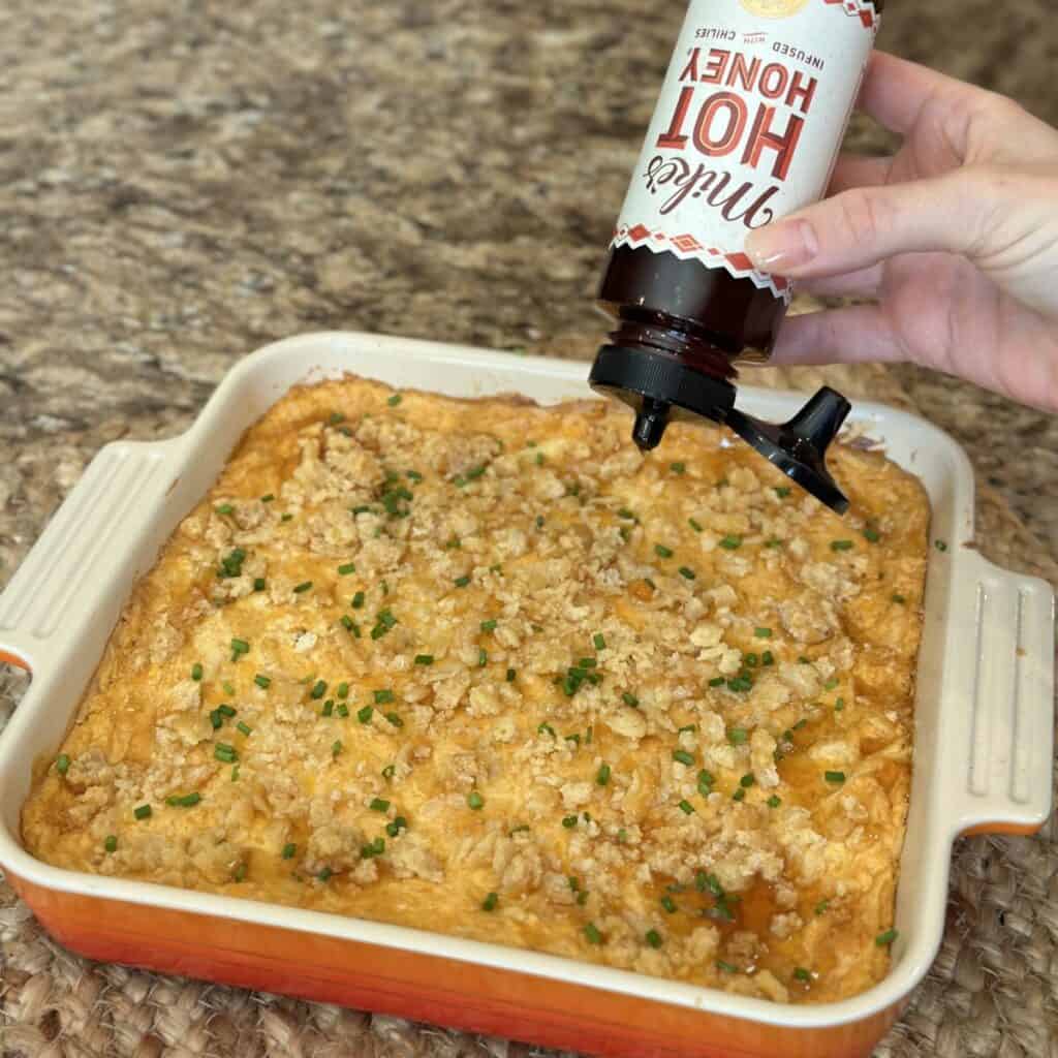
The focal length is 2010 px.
Prompt: Depth of the black bottle cap at (x=658, y=390) from the viewer? Answer in a sentence.
Response: Seen from the camera, the black bottle cap at (x=658, y=390) lies at a depth of 52.7 centimetres.

Prompt: camera to the spot at pixel (x=306, y=562) longer than camera to the spot at pixel (x=1001, y=217)? Return a boolean.
Response: true

Prompt: the spot at pixel (x=825, y=684) further than 30 centimetres from cam
Return a boolean.
Response: true

Prompt: Can you estimate how far the black bottle cap at (x=658, y=390) is from the spot at pixel (x=419, y=792)? Answer in a sentence.
Response: Between the spot at pixel (x=419, y=792) and the black bottle cap at (x=658, y=390), the distance is 12.9 centimetres.

Prompt: What is the depth value of the spot at pixel (x=419, y=792)? Answer in a sentence.
Response: The depth of the spot at pixel (x=419, y=792) is 55.3 centimetres.

Prompt: The spot at pixel (x=825, y=684) and the spot at pixel (x=306, y=562): distance? Answer in a sentence.
Response: A straight line from the spot at pixel (x=825, y=684) to the spot at pixel (x=306, y=562) would be 16.2 centimetres long.

